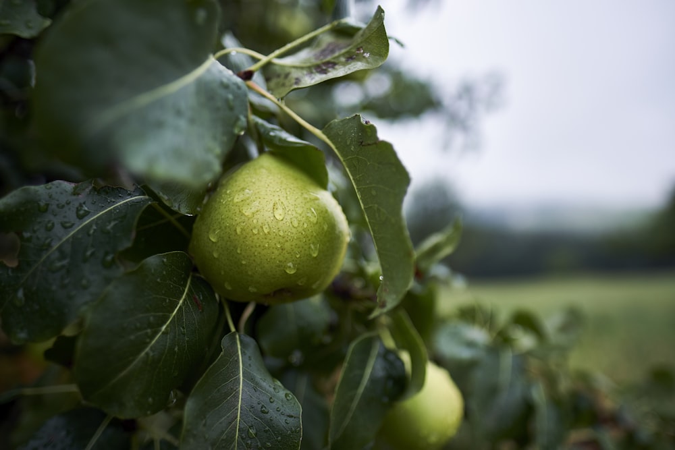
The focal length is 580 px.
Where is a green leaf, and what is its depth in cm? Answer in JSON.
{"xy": [379, 201], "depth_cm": 21.9}
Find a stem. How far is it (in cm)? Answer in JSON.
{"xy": [292, 45], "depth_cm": 24.0}
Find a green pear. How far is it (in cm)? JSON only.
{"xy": [269, 234], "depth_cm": 21.7}
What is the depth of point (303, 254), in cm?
22.0
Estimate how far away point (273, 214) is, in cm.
21.9
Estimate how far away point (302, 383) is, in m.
0.33
